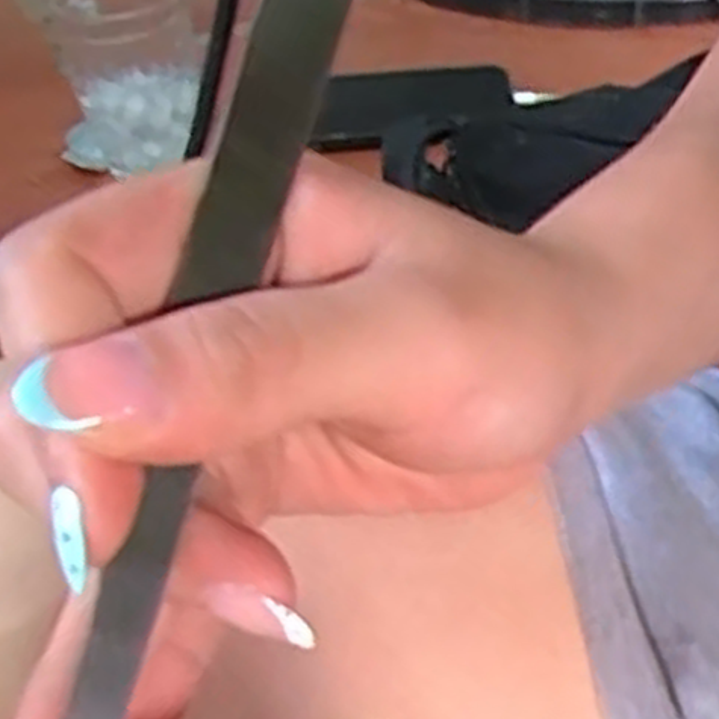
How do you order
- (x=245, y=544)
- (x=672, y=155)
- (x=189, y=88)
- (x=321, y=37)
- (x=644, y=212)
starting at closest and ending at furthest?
(x=245, y=544), (x=321, y=37), (x=644, y=212), (x=672, y=155), (x=189, y=88)

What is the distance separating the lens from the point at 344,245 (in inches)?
7.29

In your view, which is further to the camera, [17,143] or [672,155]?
[17,143]

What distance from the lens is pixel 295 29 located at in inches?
7.48

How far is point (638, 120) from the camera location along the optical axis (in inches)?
25.36

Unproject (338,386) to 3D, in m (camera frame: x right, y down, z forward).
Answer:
(-0.003, 0.004, 0.165)

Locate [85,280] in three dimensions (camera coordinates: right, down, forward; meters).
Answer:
(-0.039, -0.011, 0.164)

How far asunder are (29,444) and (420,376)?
0.058 meters

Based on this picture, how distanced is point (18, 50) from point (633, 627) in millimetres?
796

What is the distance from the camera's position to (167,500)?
159mm

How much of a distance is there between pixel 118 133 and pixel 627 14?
0.385 m

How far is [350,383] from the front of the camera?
16.6cm

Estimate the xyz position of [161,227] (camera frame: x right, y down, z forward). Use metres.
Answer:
(-0.030, -0.020, 0.172)

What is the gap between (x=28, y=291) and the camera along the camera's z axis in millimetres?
162

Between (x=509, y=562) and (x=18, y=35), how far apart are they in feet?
2.645

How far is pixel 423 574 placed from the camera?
0.255 meters

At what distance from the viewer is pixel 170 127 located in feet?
2.248

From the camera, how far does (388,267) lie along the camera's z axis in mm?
179

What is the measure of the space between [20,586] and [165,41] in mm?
497

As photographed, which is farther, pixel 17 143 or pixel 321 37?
pixel 17 143

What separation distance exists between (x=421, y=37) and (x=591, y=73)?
12.4cm

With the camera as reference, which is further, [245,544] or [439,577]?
[439,577]

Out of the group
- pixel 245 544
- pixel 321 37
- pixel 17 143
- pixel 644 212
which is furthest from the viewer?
pixel 17 143
